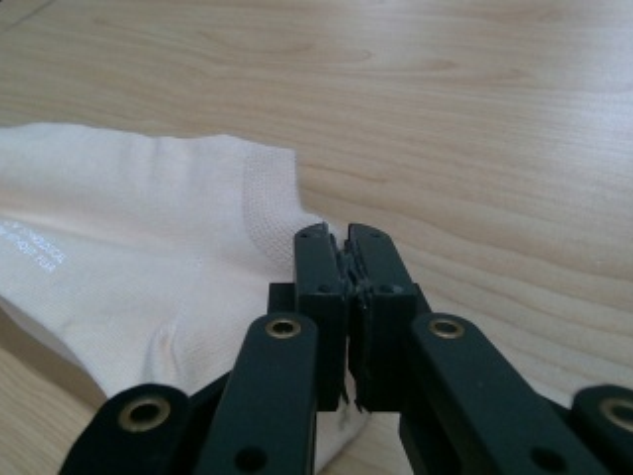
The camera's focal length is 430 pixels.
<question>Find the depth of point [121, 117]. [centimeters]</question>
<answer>approx. 26.3 centimeters</answer>
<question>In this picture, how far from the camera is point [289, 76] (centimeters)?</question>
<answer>approx. 25.9 centimeters</answer>
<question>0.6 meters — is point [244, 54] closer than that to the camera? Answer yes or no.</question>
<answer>yes</answer>
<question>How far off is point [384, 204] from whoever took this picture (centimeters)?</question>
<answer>approx. 18.8 centimeters</answer>
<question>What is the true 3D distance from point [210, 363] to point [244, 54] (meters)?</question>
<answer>approx. 0.244 meters</answer>
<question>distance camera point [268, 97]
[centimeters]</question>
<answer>approx. 25.0 centimeters</answer>
